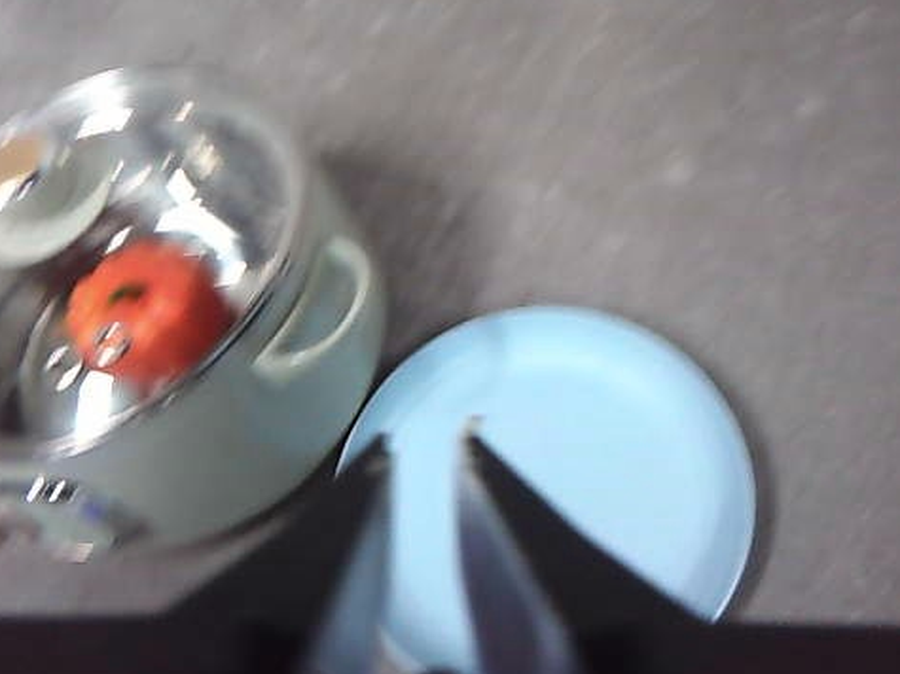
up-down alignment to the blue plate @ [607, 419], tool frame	Down 149 mm
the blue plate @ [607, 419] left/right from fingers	Right 93 mm
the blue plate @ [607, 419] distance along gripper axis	269 mm
